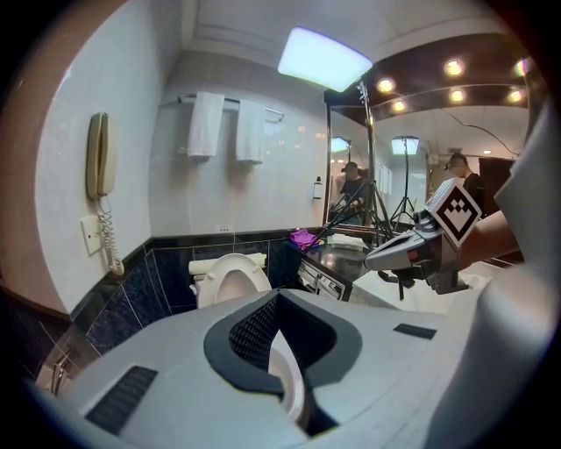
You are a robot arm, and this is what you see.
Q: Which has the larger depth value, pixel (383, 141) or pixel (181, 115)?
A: Pixel (383, 141)
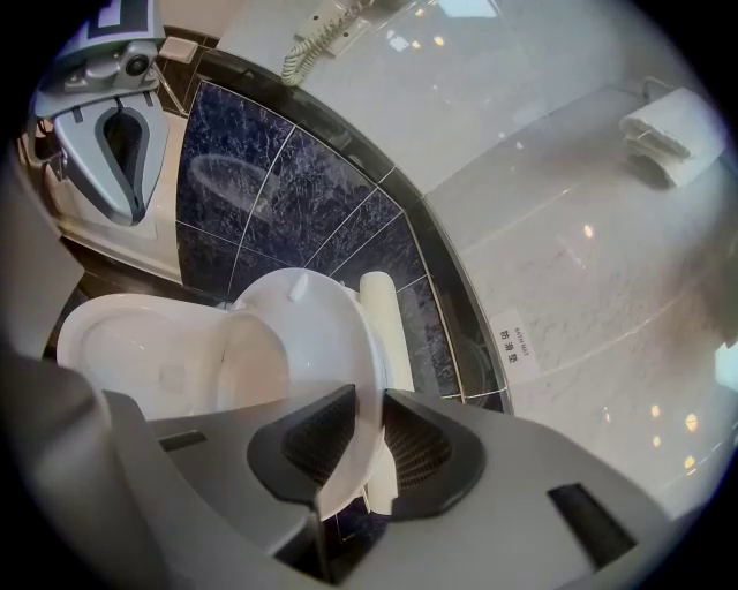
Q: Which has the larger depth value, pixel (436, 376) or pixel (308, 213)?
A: Pixel (308, 213)
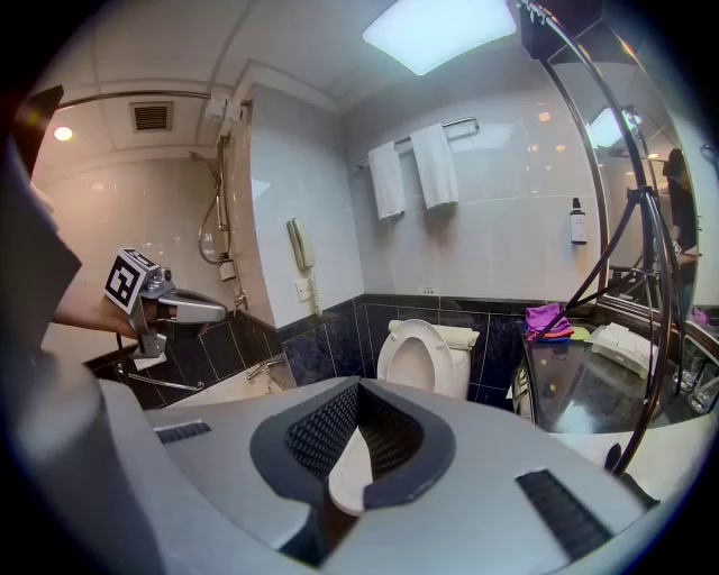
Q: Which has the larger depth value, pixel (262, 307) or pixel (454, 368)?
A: Pixel (262, 307)
